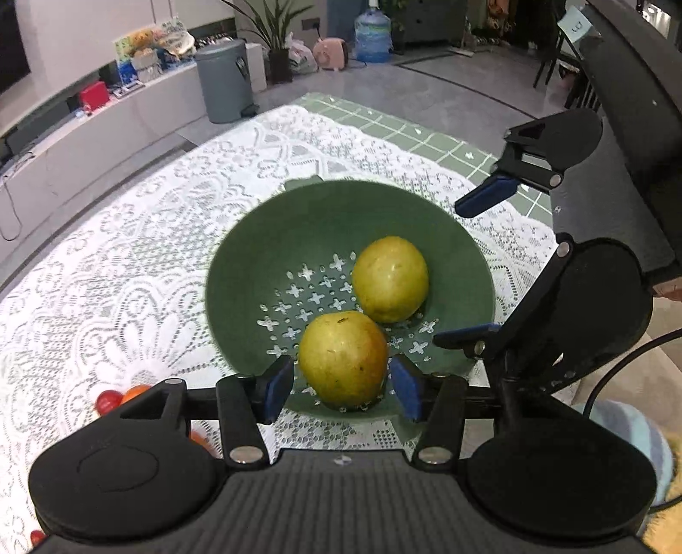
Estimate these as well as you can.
When pixel 125,390 and pixel 232,344 are compared by distance to the camera, the closer is pixel 232,344.
Pixel 299,51 sits 1.673 metres from the camera.
Along the camera's viewing axis, pixel 394,58 is 2.091 metres out.
A straight line from pixel 394,58 to pixel 299,51 would be 0.852 metres long.
Checking pixel 308,205 against pixel 240,317, the one with less depth is pixel 240,317.
Pixel 233,296 is at a depth of 0.233 metres.
The straight-line distance between pixel 125,390 and pixel 232,344 is 0.146 metres.
